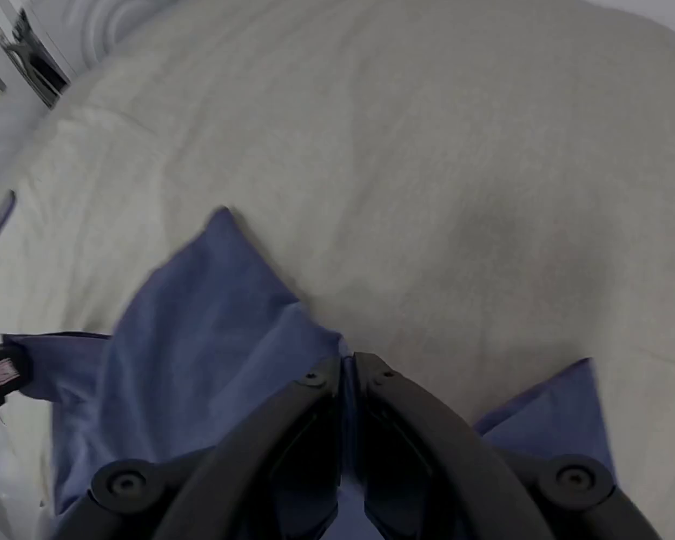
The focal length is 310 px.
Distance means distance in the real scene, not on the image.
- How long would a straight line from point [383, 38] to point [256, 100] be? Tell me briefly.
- Close to 17.9cm.
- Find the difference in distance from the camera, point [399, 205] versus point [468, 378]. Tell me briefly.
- by 4.7cm
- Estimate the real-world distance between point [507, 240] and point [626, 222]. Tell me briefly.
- It's about 11.2cm.
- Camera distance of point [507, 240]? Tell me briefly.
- About 18.8cm.
